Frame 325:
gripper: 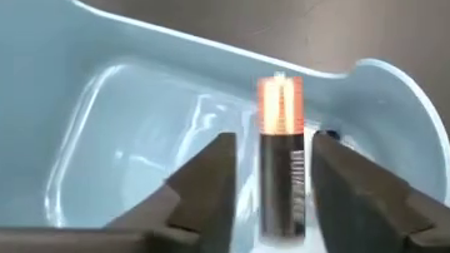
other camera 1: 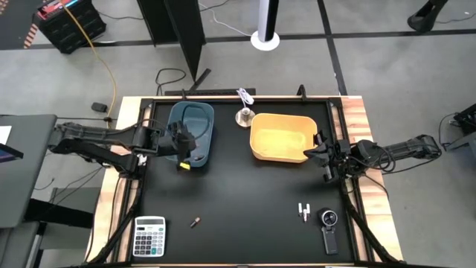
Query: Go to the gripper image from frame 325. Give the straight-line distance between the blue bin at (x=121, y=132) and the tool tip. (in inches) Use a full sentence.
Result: The separation between the fingertips and the blue bin at (x=121, y=132) measures 9.8 inches.
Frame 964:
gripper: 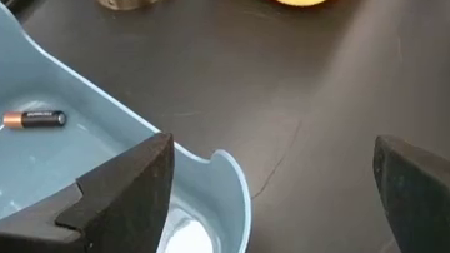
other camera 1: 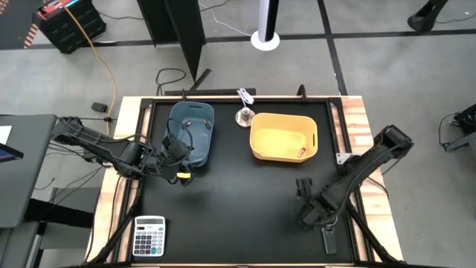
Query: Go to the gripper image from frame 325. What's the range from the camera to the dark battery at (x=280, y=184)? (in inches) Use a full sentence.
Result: The image puts the dark battery at (x=280, y=184) at a depth of 4.1 inches.
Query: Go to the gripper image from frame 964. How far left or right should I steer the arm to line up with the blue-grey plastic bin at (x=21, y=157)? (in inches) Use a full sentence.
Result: Measured sideways from the fingers, the position of the blue-grey plastic bin at (x=21, y=157) is 7.9 inches to the left.
